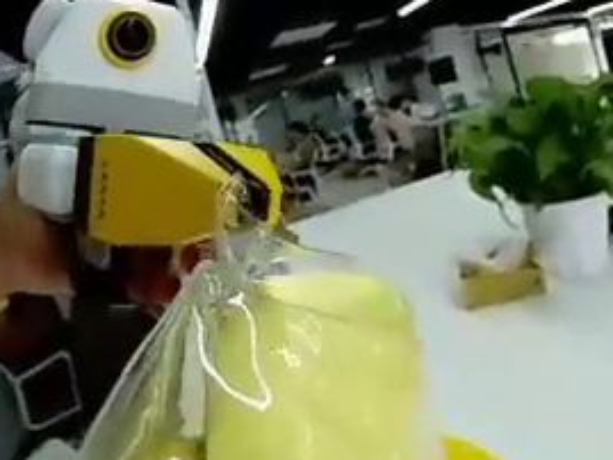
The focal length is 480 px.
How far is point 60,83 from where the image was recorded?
170 mm

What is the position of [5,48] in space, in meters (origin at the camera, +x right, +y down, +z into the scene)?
(-2.488, -1.471, 3.200)

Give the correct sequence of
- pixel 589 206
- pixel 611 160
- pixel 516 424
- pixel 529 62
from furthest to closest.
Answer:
pixel 529 62
pixel 589 206
pixel 611 160
pixel 516 424

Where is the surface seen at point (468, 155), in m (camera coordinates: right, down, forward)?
(0.266, -0.122, 0.758)

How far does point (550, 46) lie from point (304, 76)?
116.17 inches

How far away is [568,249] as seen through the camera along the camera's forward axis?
0.669 metres

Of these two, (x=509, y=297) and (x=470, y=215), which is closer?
(x=509, y=297)

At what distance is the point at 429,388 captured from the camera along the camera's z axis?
21.69 inches

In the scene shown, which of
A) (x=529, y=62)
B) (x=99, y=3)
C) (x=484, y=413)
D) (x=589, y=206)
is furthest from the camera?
(x=529, y=62)

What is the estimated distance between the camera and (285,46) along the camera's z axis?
5530 millimetres

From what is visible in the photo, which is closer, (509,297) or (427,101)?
(509,297)

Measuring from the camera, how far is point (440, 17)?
16.718ft

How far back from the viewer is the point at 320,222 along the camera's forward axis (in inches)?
69.25

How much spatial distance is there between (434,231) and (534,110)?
0.596 meters

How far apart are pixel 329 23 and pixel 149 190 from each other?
19.103ft

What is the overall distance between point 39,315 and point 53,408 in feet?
1.295

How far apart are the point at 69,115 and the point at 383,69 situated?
563.0 cm

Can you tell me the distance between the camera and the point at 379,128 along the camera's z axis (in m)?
5.500

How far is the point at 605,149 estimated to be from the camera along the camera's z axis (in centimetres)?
59.5

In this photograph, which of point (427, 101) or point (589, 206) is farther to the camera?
point (427, 101)

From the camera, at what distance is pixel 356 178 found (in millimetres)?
5541

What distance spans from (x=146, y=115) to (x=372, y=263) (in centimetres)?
94.8

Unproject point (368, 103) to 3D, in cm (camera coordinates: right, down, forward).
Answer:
(71.7, -148.8, 549.7)
